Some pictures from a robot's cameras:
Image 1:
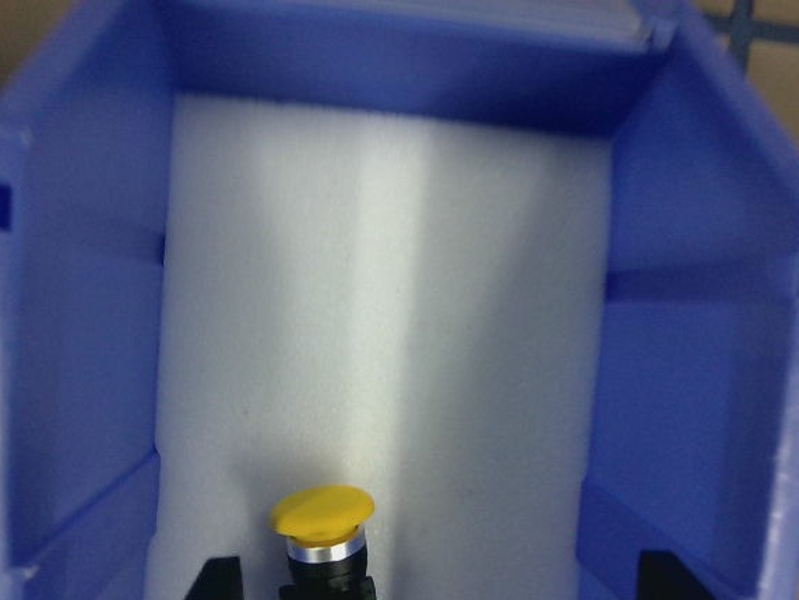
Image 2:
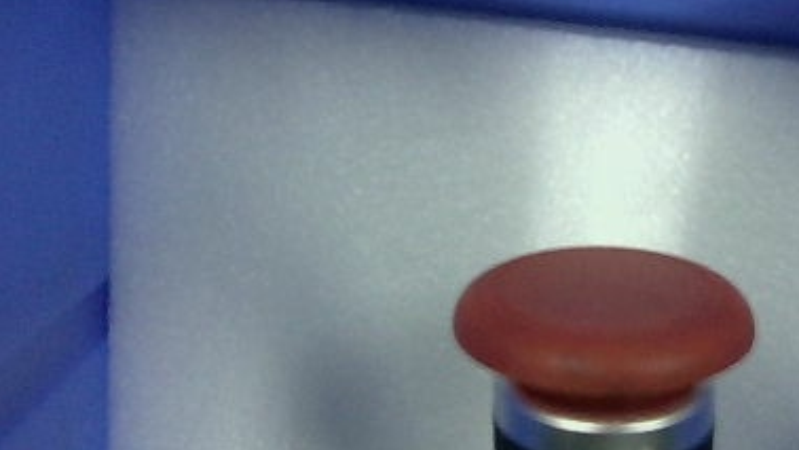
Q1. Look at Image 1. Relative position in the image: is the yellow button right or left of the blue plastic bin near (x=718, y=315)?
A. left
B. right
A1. A

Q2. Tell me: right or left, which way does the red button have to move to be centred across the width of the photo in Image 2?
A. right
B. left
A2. B

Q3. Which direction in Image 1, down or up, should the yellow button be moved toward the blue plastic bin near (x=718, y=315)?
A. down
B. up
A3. B

